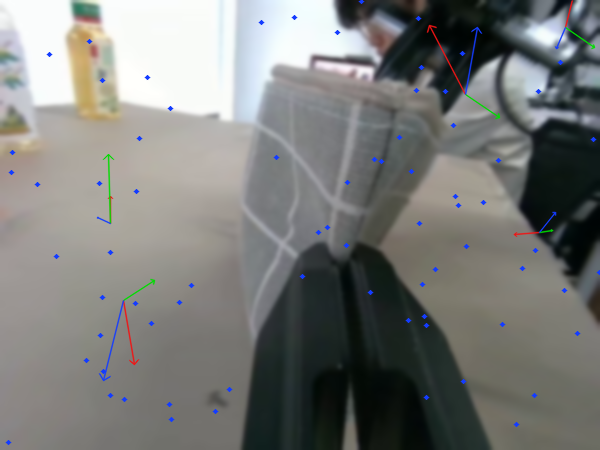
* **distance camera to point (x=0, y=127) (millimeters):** 398
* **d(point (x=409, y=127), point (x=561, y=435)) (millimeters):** 151
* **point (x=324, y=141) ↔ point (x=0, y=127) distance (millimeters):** 458
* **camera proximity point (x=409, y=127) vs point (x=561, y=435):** point (x=409, y=127)
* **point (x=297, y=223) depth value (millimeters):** 129
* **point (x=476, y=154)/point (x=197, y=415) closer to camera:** point (x=197, y=415)
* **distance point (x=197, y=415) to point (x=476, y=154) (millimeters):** 878
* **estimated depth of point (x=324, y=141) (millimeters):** 96
